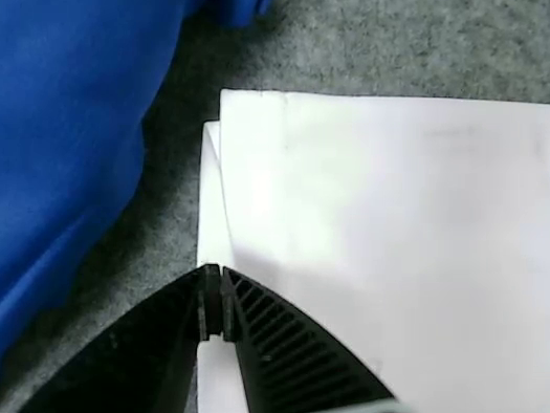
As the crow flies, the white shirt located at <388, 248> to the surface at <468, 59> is 6 cm.
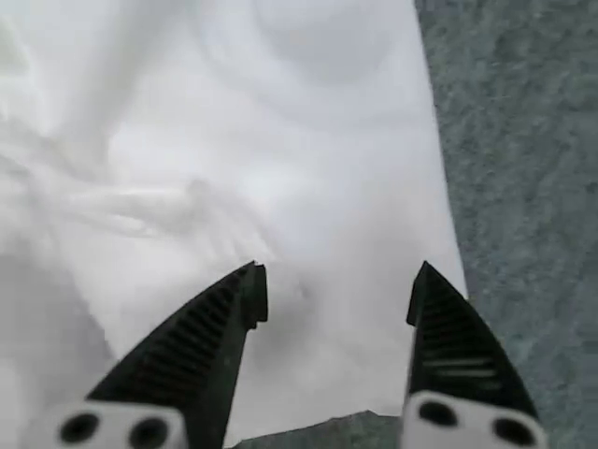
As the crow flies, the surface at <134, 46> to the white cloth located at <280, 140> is 5 cm.
